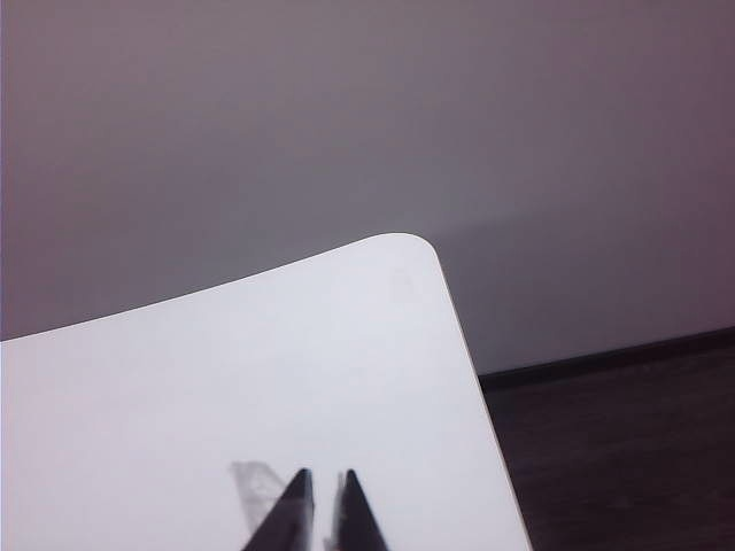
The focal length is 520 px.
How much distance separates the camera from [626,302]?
3.368 feet

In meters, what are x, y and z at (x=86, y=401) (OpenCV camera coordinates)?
(-0.224, 0.099, 0.408)

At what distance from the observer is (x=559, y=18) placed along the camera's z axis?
24.93 inches

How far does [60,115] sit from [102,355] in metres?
0.367

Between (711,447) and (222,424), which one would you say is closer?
(222,424)

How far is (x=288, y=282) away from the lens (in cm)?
46.5

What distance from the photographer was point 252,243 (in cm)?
82.1

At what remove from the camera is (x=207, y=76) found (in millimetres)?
634

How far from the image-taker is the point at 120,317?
1.585 feet

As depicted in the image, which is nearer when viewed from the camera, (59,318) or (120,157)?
(120,157)

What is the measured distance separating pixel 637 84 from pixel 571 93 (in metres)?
0.089

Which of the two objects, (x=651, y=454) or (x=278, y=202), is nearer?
(x=278, y=202)

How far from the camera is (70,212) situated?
74.5 centimetres

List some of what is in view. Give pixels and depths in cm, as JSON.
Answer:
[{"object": "desk", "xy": [231, 367], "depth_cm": 40.1}]

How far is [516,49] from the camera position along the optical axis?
0.653 meters

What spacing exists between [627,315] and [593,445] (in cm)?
33.3

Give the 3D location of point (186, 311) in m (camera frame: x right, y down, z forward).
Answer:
(-0.167, 0.034, 0.466)

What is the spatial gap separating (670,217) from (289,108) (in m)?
0.634
